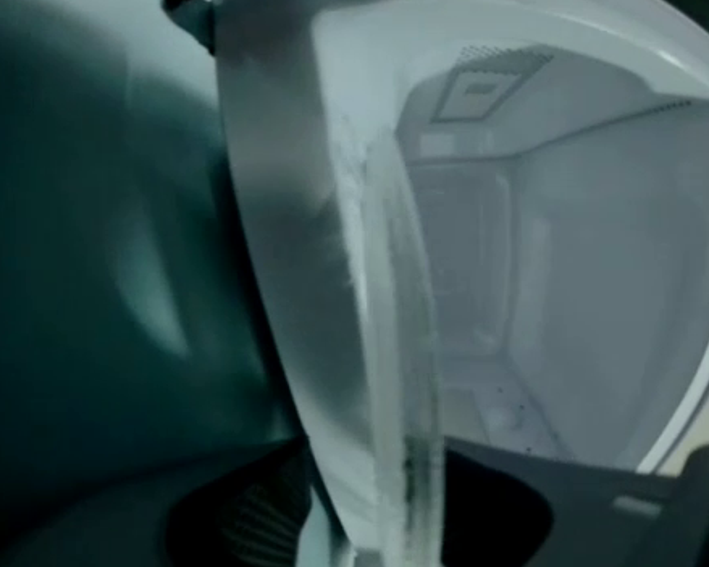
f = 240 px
The depth of the spot at x=482, y=167 is 10.5 inches.
The 3D distance between the spot at x=535, y=315 and the spot at x=449, y=275 comes to 4.7 inches.
Depth-wise, of the spot at x=566, y=241 and the spot at x=514, y=314, the nearer is the spot at x=566, y=241.
The segment joining the spot at x=514, y=314 and the spot at x=528, y=361 has a length of 2.5 inches.
The spot at x=528, y=361 appears at a camera distance of 10.2 inches.
The estimated depth of the spot at x=516, y=115 from the camera is 6.7 inches.
The spot at x=449, y=275 sits 12.5 inches from the camera.
Measured point to point, the spot at x=516, y=115 and the spot at x=566, y=241 are 4.8 inches apart.
